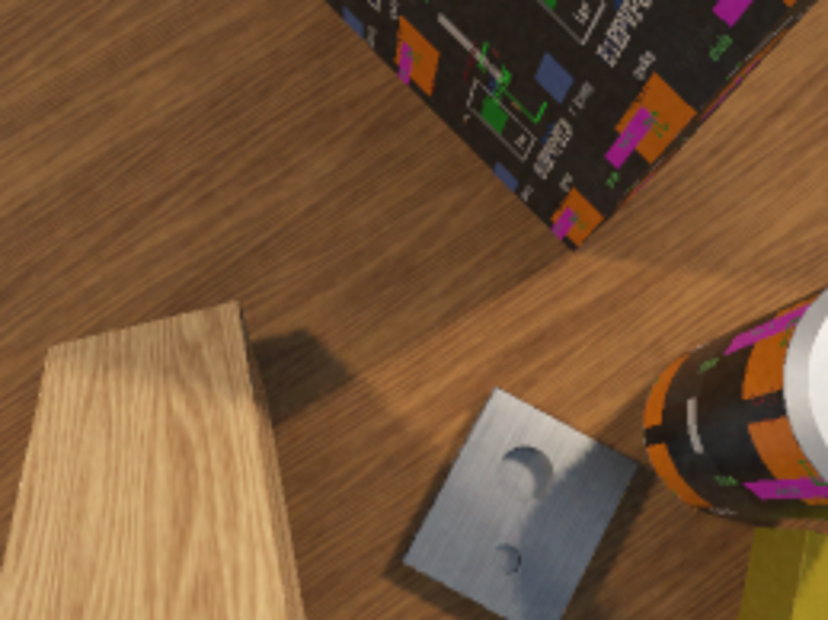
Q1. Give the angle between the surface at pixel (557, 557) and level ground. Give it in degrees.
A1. 0

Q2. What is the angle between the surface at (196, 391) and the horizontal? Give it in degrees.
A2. 50

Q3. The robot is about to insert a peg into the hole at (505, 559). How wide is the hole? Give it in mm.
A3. 11

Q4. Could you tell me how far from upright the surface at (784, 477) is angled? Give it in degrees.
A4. 0

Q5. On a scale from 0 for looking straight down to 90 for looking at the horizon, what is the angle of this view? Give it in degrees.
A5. 13

